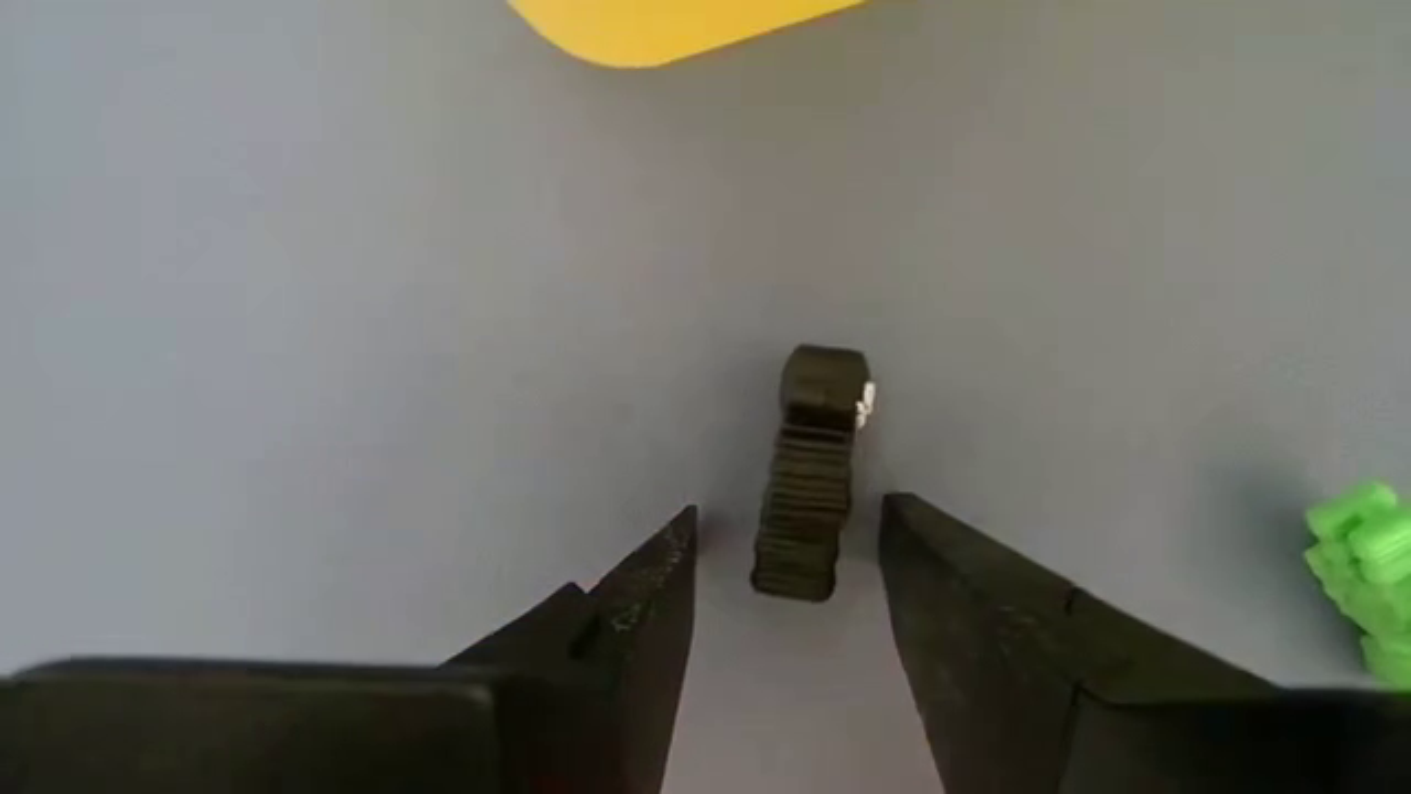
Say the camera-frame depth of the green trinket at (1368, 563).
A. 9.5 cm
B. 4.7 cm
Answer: A
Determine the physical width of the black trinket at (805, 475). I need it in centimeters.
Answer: 1.1 cm.
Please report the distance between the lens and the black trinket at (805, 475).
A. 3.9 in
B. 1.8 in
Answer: A
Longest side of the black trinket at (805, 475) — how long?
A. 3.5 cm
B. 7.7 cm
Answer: A
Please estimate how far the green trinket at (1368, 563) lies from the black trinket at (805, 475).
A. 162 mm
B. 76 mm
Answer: B
